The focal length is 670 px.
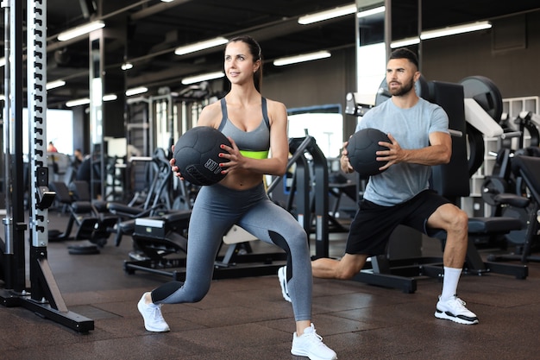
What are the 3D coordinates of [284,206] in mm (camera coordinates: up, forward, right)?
(-270, 6781, 144)

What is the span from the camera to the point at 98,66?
40.5 ft

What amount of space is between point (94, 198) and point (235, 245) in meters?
7.98

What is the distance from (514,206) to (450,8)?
5.79m

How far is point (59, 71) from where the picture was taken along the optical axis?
58.1 feet

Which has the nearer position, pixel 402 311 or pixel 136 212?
pixel 402 311

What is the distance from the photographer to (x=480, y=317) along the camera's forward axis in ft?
11.3

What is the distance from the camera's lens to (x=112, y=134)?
40.8 feet

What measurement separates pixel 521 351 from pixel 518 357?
4.2 inches

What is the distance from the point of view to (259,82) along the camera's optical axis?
276 centimetres

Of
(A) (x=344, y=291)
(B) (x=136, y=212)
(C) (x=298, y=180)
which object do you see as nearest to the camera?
(A) (x=344, y=291)

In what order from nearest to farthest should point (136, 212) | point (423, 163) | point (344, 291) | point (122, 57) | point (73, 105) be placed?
point (423, 163) → point (344, 291) → point (136, 212) → point (122, 57) → point (73, 105)

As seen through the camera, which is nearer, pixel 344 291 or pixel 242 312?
pixel 242 312

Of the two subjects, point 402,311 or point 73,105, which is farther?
point 73,105

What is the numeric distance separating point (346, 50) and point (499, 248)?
26.1 feet

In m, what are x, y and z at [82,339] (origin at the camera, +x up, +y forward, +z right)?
(-0.69, 2.91, -0.81)

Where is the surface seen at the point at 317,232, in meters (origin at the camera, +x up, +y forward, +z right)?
(-0.39, 4.98, 0.35)

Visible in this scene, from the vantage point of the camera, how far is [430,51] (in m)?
12.5

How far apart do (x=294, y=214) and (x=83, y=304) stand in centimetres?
378

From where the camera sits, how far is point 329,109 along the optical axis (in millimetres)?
13797

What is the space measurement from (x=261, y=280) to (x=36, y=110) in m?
2.09

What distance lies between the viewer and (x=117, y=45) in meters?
12.5

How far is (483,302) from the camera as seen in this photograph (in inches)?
153
